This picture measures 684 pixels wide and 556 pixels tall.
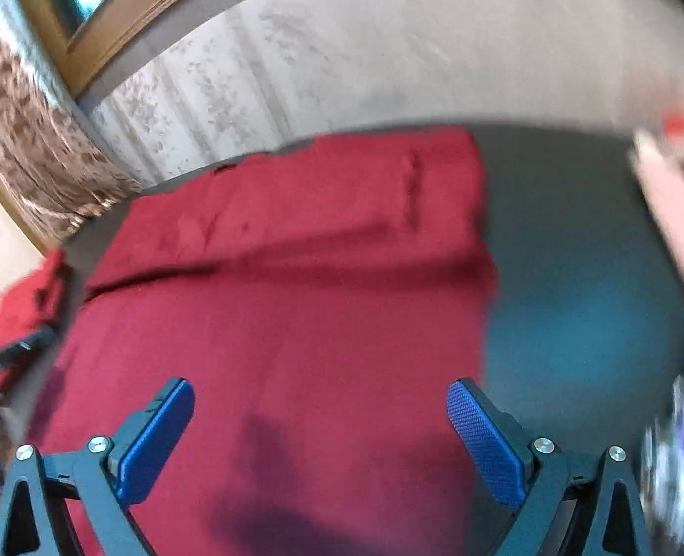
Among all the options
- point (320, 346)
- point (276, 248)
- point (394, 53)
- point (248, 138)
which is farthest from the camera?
point (248, 138)

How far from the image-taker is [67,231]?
603 millimetres

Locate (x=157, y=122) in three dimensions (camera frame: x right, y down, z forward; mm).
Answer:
(-364, -322, 475)

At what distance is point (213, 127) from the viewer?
475mm

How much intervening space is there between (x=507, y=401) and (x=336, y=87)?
43.6 cm

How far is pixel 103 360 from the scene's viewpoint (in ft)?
0.672

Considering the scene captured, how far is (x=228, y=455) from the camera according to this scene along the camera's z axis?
0.440 feet

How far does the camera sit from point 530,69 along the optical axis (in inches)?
11.03

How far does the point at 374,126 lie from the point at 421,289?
1.118 feet

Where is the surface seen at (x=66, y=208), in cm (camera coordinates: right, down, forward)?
(-76.2, -20.6, 57.3)

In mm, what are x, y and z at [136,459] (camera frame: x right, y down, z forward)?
(-56, 50, 59)

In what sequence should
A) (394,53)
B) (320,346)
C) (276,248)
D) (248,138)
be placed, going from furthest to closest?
(248,138) > (394,53) > (276,248) > (320,346)

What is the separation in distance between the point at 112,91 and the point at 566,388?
0.806 m

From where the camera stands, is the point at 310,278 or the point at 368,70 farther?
the point at 368,70

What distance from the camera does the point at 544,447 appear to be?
0.063 meters

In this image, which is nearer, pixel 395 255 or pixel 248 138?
pixel 395 255

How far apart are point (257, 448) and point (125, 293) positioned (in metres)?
0.235

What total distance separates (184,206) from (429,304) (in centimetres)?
27.1

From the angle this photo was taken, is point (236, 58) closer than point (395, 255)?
No

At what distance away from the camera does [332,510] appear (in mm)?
107

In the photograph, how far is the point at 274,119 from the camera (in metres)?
0.446

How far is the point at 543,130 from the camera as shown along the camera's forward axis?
30.1 cm

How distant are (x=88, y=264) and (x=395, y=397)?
56.1 centimetres
